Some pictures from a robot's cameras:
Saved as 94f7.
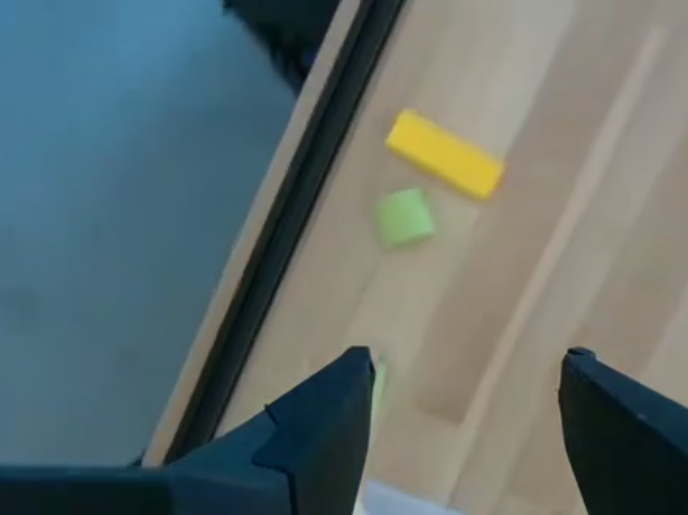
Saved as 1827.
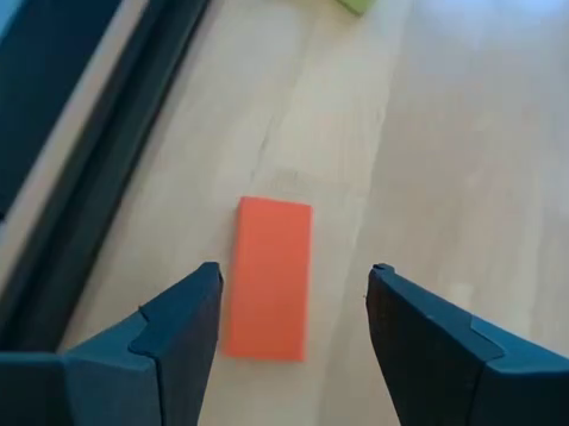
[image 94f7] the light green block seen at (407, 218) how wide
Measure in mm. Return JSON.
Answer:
{"estimate_mm": 35}
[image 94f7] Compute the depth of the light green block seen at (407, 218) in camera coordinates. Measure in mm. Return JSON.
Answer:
{"estimate_mm": 319}
